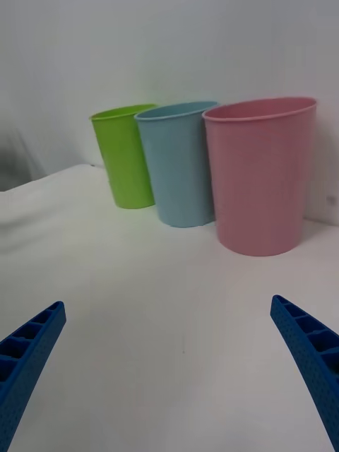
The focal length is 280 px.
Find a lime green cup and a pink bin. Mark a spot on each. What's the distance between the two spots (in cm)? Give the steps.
Lime green cup: pixel (126, 156), depth: about 62.0 cm
Pink bin: pixel (262, 177), depth: about 39.3 cm
Gap in the image plane: about 24.1 cm
Depth gap = 62.0 - 39.3 = 22.7 cm
Distance = sqrt(gap in the image plane^2 + depth gap^2) = sqrt(24.1^2 + 22.7^2) = 33.1 cm
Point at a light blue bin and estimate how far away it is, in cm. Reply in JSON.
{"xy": [177, 163], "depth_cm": 50.7}
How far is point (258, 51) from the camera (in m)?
0.461
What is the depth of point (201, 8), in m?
0.497
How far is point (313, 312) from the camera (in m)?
0.349
